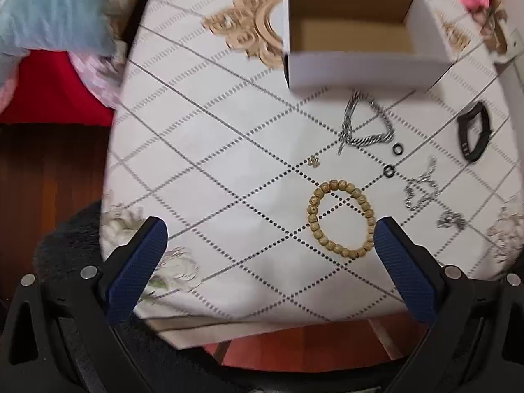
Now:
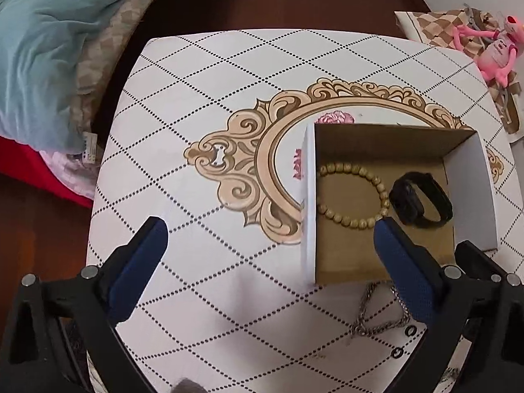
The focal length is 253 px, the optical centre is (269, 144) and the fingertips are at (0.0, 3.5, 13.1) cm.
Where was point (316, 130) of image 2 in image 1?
out of view
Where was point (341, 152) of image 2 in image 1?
[316, 7]
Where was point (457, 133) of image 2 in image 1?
out of view
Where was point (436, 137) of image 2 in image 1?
out of view
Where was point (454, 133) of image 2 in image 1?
out of view
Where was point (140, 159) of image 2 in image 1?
[166, 34]
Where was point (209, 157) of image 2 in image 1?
[220, 23]
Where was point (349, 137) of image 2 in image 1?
out of view
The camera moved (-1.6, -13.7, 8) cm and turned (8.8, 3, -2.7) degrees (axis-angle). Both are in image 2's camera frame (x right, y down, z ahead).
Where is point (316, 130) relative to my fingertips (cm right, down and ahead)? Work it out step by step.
Match in image 1: out of view, so can't triangulate
Depth ≈ 20.2 cm
Right of the camera = (x - centre x) * depth / focal length = (316 - 269) * 20.2 / 253 = 3.8 cm
Down from the camera = (y - centre y) * depth / focal length = (130 - 144) * 20.2 / 253 = -1.1 cm
From the fingertips = (right, down, depth) - fingertips = (3.8, -1.1, 20.2) - (0.0, 3.5, 13.1) = (3.8, -4.6, 7.1) cm
Between the fingers? no
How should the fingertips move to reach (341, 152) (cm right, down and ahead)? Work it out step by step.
Match in image 1: (316, 7)
Lens distortion: too large to triangulate
Depth ≈ 23.6 cm
Right of the camera ≈ 7.0 cm
Down from the camera ≈ 0.7 cm
From the fingertips = (right, down, depth) - fingertips = (7.0, 0.7, 23.6) - (0.0, 3.5, 13.1) = (7.0, -2.8, 10.5) cm
Between the fingers? no
